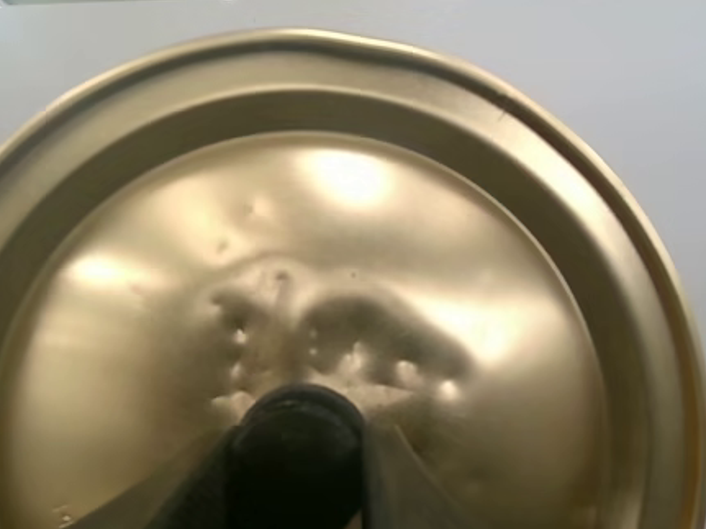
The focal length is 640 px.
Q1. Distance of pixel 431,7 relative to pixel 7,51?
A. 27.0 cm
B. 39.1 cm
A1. A

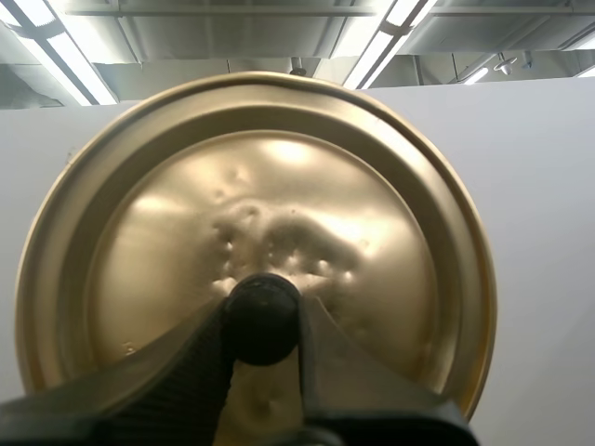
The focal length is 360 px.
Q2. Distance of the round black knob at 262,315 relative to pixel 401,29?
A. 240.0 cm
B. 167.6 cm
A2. A

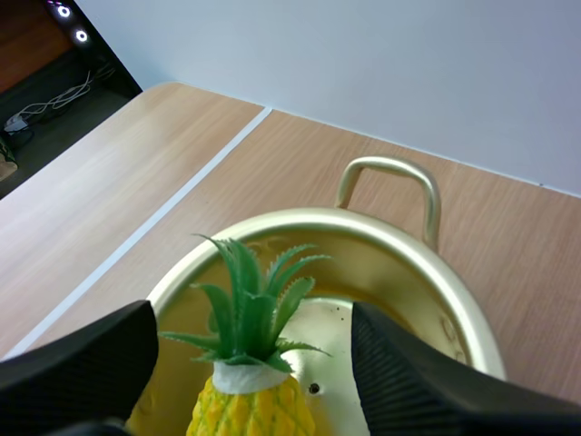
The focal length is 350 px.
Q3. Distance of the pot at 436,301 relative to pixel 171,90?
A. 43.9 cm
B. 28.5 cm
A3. A

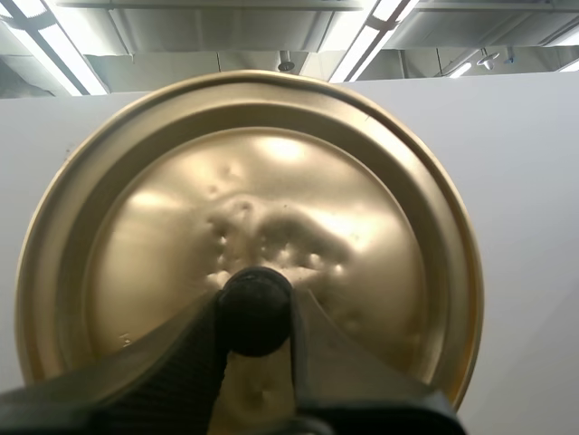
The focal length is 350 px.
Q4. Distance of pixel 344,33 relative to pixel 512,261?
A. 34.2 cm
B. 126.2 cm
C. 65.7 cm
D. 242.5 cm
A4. D

